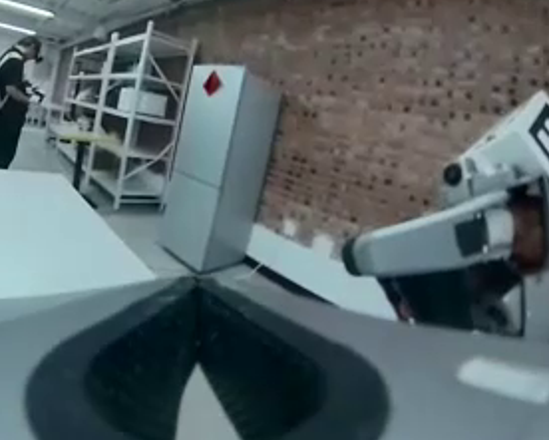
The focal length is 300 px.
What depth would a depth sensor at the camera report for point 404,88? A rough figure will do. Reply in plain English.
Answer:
Approximately 6 feet.
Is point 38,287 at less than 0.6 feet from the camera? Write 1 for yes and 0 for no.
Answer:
0
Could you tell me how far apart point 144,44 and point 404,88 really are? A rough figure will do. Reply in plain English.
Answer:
Somewhere around 7 feet.
